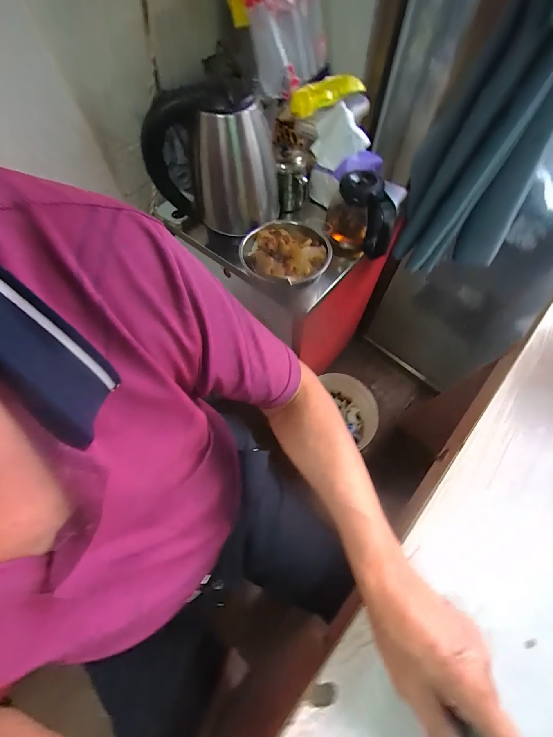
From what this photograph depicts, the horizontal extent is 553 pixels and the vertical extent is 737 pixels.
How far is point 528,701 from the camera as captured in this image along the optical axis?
266mm

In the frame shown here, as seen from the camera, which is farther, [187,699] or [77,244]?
[187,699]

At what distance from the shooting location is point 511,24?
1.102ft

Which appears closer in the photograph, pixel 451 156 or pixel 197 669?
pixel 451 156

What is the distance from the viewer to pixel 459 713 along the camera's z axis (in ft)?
0.707

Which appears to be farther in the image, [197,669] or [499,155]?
[197,669]

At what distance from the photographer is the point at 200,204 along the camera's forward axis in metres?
0.526

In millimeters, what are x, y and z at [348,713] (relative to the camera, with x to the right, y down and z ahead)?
(66, 318, 263)

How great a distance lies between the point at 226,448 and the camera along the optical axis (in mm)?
406

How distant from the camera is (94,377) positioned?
6.61 inches

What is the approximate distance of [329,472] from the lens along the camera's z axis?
312 millimetres

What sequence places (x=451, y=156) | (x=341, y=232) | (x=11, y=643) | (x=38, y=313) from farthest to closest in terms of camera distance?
(x=341, y=232)
(x=451, y=156)
(x=11, y=643)
(x=38, y=313)

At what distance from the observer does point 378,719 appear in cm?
26.0

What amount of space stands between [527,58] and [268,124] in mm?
345

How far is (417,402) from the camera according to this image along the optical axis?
1.158 metres

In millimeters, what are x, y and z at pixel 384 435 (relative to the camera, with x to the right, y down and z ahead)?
(452, 280, 1199)

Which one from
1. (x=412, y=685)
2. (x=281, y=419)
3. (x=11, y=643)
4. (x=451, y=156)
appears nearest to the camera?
(x=11, y=643)

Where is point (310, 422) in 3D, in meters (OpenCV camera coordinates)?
(0.039, 0.062, 0.328)

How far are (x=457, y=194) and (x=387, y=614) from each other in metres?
0.583

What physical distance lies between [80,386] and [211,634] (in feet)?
3.172

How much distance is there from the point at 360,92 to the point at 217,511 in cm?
85.0

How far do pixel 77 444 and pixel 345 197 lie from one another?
1.864ft

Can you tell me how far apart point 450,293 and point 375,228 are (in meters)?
0.798
